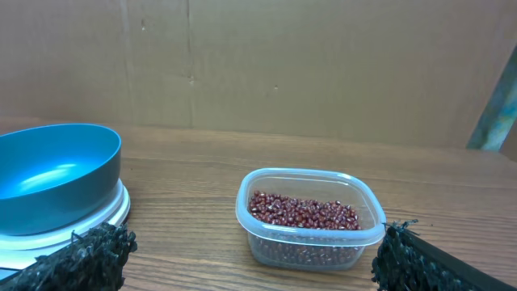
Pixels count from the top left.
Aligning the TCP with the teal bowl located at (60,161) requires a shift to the left.
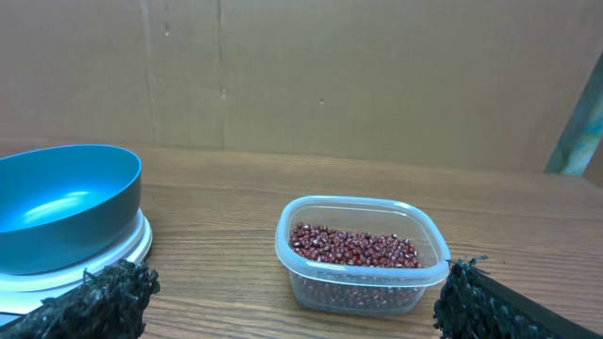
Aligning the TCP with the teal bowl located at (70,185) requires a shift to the left.
